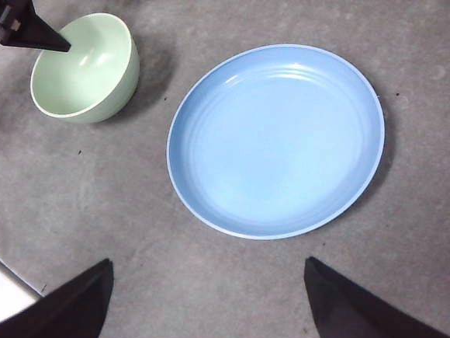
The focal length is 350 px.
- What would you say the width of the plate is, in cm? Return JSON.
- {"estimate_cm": 19.8}
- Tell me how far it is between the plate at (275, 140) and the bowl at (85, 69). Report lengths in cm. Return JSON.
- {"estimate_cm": 27.1}
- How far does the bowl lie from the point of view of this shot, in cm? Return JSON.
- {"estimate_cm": 45.4}
